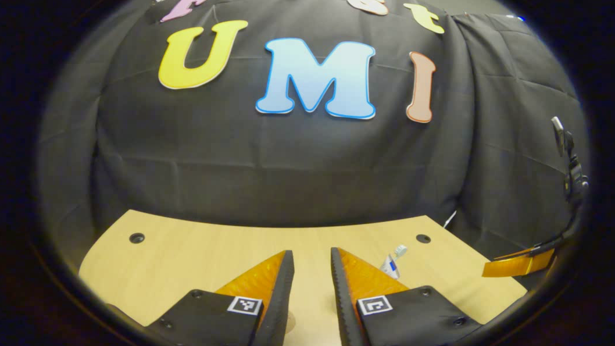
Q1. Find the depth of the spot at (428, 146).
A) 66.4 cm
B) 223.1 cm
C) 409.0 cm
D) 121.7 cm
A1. A) 66.4 cm

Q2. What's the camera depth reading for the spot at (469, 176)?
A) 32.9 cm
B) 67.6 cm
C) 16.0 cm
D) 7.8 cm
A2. B) 67.6 cm

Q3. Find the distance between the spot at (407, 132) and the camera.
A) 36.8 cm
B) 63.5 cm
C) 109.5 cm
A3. B) 63.5 cm

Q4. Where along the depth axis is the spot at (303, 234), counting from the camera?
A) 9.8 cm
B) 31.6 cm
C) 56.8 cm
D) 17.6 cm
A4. C) 56.8 cm

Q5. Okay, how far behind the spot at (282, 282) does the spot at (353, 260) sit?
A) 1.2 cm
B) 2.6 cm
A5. B) 2.6 cm

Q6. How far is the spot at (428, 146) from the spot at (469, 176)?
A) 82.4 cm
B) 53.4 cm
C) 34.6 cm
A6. C) 34.6 cm

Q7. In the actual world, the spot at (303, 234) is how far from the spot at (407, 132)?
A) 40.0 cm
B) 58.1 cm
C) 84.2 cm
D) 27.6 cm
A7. B) 58.1 cm

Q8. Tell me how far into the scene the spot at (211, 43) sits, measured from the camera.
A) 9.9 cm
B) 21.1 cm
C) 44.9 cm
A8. C) 44.9 cm

